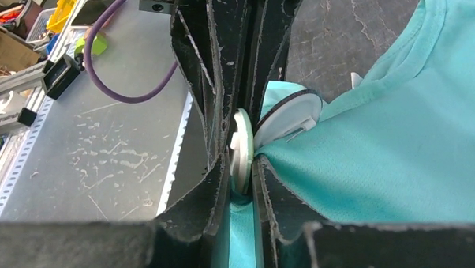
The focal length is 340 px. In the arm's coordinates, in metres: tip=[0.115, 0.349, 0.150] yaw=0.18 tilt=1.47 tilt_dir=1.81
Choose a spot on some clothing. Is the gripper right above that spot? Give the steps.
Clothing: pixel (448, 141)
Where the gripper would land: (334, 232)
Gap right in the picture ~ 0.089 m
Gap up in the picture ~ 0.049 m
Picture right, in the arm's axes = (cos(yaw), sin(yaw)) = (cos(0.18), sin(0.18)) = (0.984, 0.179)
Picture up, in the arm's axes = (-sin(yaw), cos(yaw)) = (-0.179, 0.984)
Move = gap right * picture right + gap up * picture up = 0.089 * (0.984, 0.179) + 0.049 * (-0.179, 0.984) = (0.079, 0.064) m
Goal = tip + move = (0.115, 0.349) + (0.079, 0.064) = (0.194, 0.413) m
Distance to move = sqrt(0.079**2 + 0.064**2) = 0.102 m
Lined up (within 0.02 m)? 0.102 >= 0.02, so no
